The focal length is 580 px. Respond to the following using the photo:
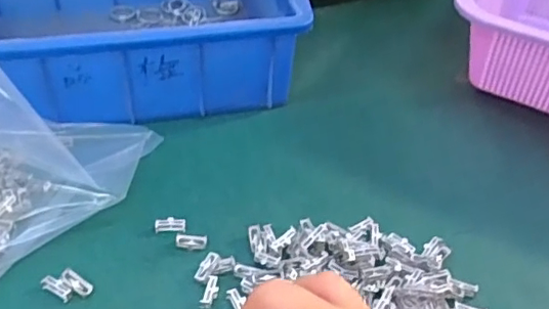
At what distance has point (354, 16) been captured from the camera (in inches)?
20.27

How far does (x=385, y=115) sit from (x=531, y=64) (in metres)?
0.10

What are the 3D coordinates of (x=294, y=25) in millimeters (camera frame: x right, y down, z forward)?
(13, -82, 367)

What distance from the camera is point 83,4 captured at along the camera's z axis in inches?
19.29

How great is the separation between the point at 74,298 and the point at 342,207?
0.507ft

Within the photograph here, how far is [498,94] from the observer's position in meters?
0.42

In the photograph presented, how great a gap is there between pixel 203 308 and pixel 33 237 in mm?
101

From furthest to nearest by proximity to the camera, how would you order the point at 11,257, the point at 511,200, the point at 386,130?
1. the point at 386,130
2. the point at 511,200
3. the point at 11,257

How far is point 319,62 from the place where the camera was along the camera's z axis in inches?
18.04

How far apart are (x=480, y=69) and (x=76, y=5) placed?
1.078ft

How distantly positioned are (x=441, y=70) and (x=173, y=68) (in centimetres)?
21.7

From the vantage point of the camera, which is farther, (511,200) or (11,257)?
(511,200)

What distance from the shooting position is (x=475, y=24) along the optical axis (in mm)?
392

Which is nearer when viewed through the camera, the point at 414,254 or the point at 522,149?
the point at 414,254

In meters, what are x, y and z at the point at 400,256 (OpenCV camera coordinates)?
(0.068, 0.055, 0.312)

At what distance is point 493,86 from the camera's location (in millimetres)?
421

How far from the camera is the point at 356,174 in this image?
1.212 feet

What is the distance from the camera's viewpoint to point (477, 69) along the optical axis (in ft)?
1.38

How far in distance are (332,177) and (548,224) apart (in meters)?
0.13

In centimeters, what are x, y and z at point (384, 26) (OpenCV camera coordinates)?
(9.7, -11.3, 51.0)

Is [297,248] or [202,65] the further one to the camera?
[202,65]

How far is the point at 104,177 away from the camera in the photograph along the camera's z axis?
0.33 meters

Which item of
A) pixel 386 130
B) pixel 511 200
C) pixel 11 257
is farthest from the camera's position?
pixel 386 130
